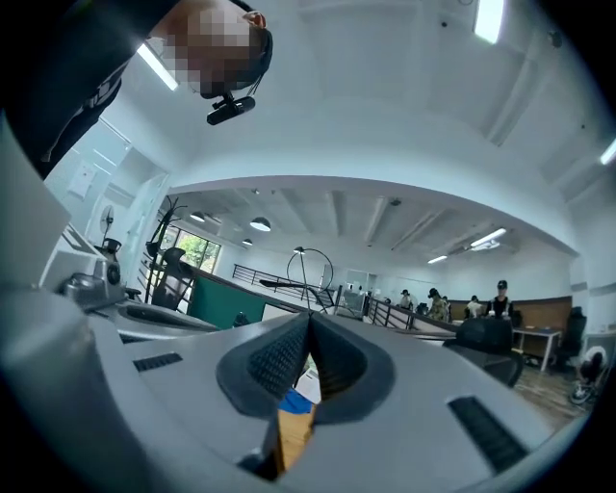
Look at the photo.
**How far is the point at (250,180) from where the picture was taken?**
5.0ft

**quick q: the point at (304,170) under 2ft from the cam? Write 1 for yes and 0 for no.**
0

**I want to know how far the point at (243,154) is from the camera.**
5.4ft

**the point at (386,275) further than 8ft from cam
Write 1 for yes and 0 for no.**
1

